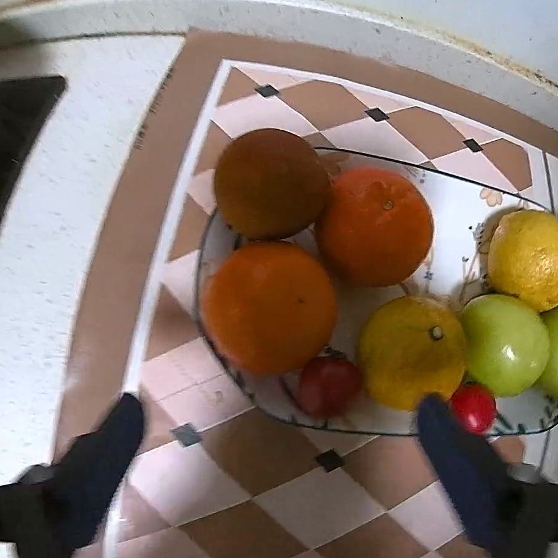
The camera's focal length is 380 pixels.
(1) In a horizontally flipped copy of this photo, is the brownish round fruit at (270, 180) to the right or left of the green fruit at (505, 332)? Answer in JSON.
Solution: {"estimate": "right"}
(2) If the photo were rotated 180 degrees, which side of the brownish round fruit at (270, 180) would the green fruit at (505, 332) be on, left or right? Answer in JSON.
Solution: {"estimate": "left"}
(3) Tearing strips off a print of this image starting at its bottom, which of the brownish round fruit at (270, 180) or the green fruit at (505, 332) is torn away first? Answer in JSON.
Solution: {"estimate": "the green fruit"}
